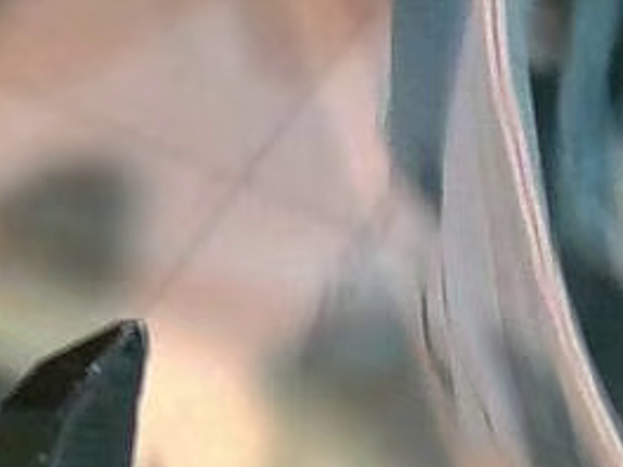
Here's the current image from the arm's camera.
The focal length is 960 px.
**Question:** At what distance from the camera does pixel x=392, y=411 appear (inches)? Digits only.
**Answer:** 34.9

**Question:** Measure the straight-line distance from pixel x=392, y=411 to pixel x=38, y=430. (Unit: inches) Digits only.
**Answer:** 32.3

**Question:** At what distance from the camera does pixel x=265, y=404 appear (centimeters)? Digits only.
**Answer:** 90.1

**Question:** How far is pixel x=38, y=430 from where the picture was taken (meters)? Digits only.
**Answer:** 0.085

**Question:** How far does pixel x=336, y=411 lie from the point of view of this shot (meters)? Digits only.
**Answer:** 0.891

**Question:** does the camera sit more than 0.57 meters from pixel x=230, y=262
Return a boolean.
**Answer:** True

